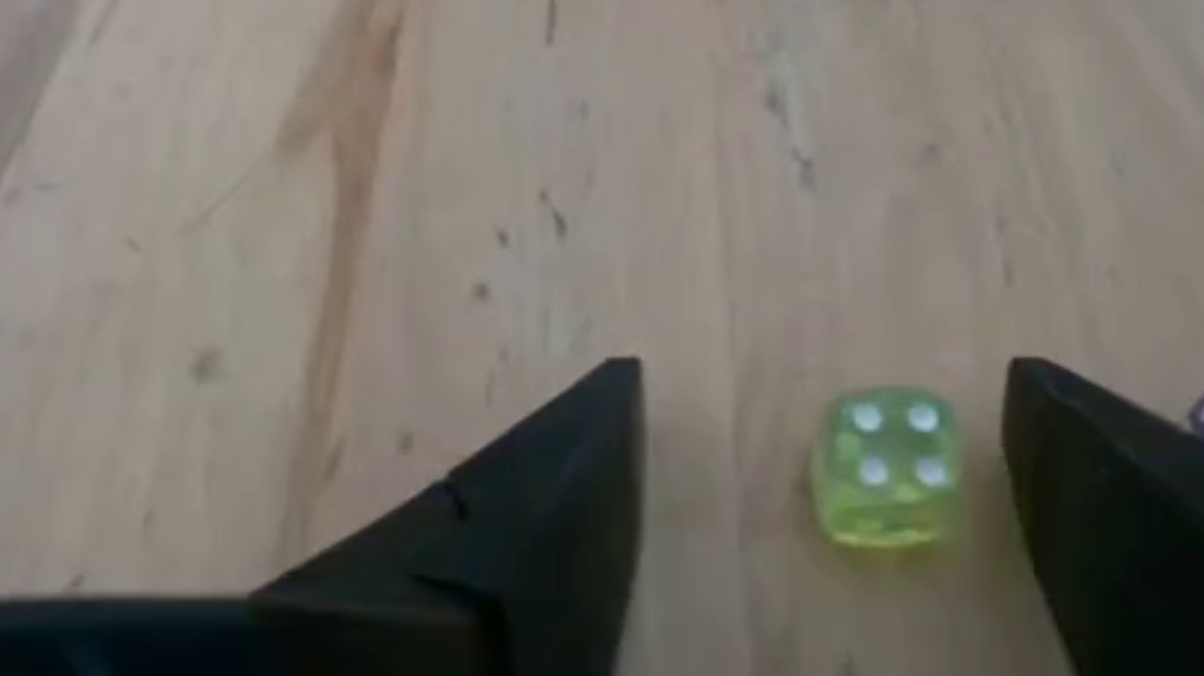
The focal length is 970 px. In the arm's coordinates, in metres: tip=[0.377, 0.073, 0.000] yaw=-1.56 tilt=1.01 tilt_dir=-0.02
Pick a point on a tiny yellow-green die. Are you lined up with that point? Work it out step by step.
Tiny yellow-green die: at (886, 472)
Where the gripper would land, going straight down: (820, 401)
Error right in the image ≈ 0.007 m
Error up in the image ≈ -0.009 m
Image right, in the arm's axes = (cos(yaw), sin(yaw)) = (cos(-1.56), sin(-1.56)) = (0.011, -1.000)
Image up, in the arm's axes = (-sin(yaw), cos(yaw)) = (1.000, 0.011)
Move = error right × image right + error up × image up = 0.007 × (0.011, -1.000) + (-0.009) × (1.000, 0.011) = (-0.009, -0.007) m
Target = tip + move = (0.377, 0.073) + (-0.009, -0.007) = (0.368, 0.066) m
Length of the move = √((-0.009)² + (-0.007)²) = 0.011 m
Lined up (within 0.02 m)? 0.011 < 0.02, so yes
